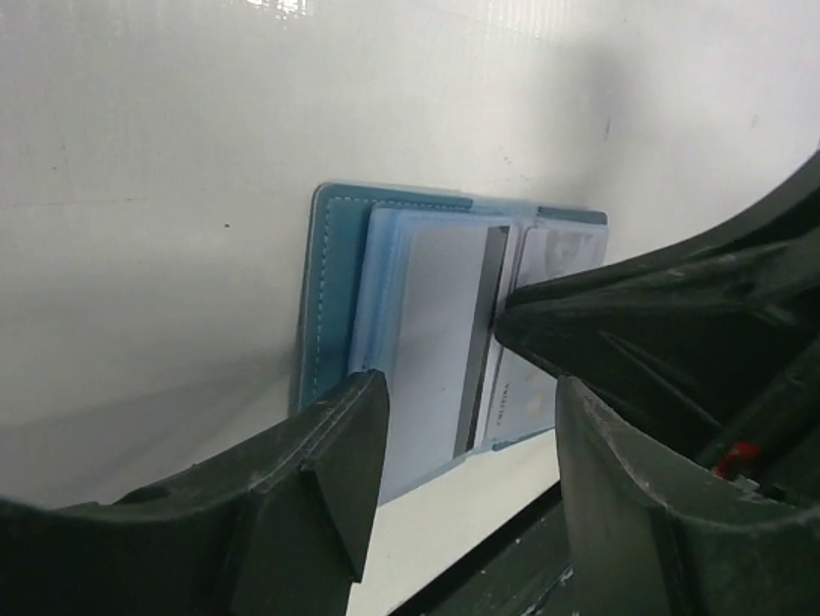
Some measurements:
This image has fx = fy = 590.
the wallet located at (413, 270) L/R of the fingertips	left
the wallet forward separation from the jaw tips along the approach axis	0.038 meters
